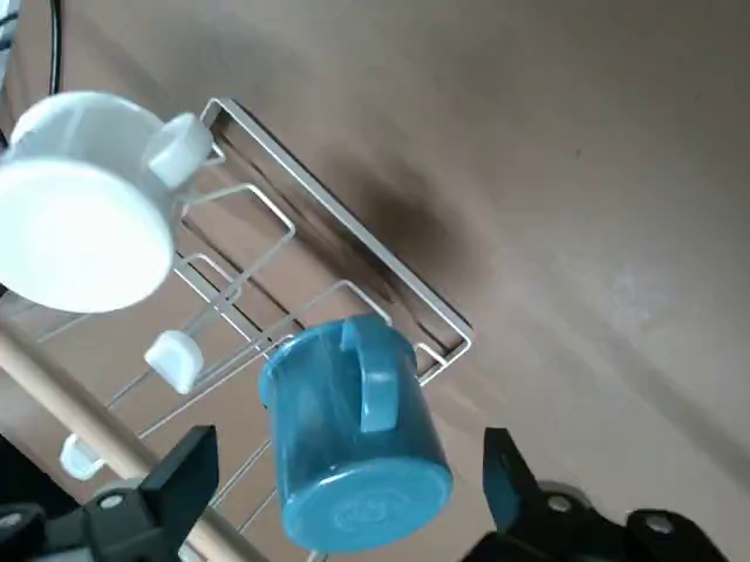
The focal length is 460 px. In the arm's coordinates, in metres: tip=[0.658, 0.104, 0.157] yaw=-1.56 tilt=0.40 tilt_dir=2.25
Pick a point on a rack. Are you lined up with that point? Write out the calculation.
Rack: at (341, 212)
Spot straight below the gripper: (355, 430)
Error right in the image: about -0.071 m
Error up in the image: about 0.042 m
Image right, in the arm's axes = (cos(yaw), sin(yaw)) = (cos(-1.56), sin(-1.56)) = (0.011, -1.000)
Image up, in the arm's axes = (-sin(yaw), cos(yaw)) = (1.000, 0.011)
Move = error right * image right + error up * image up = -0.071 * (0.011, -1.000) + 0.042 * (1.000, 0.011) = (0.041, 0.071) m
Target = tip + move = (0.658, 0.104) + (0.041, 0.071) = (0.699, 0.175) m
Distance to move = sqrt(0.041^2 + 0.071^2) = 0.082 m
Lined up (within 0.02 m)? 0.082 >= 0.02, so no
